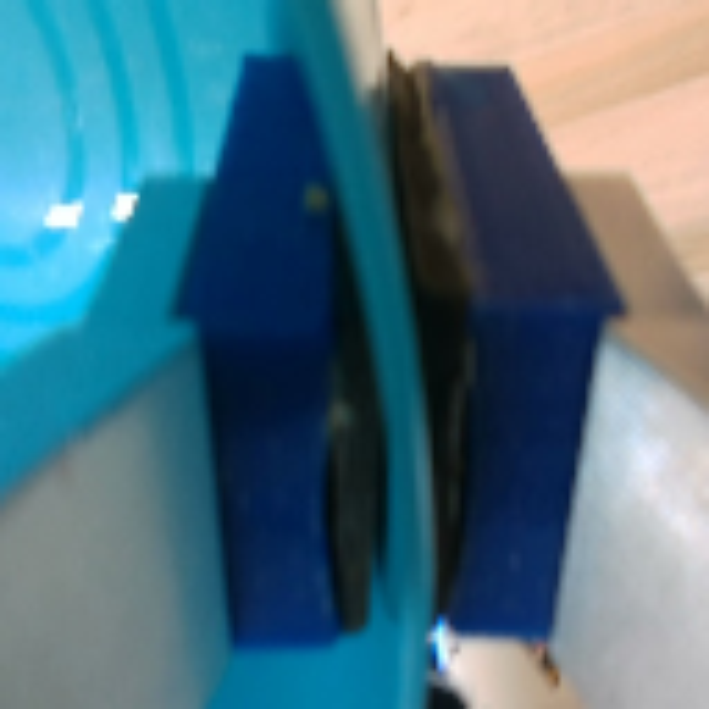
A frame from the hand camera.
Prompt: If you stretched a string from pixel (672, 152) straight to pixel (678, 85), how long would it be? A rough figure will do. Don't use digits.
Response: Thirty millimetres

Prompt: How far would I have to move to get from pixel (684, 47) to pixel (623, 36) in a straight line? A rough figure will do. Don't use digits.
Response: Thirty-three millimetres

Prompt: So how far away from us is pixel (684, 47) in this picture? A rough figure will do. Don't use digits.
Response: Three hundred sixty-four millimetres

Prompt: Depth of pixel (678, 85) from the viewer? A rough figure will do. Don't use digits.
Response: Three hundred seventy-four millimetres

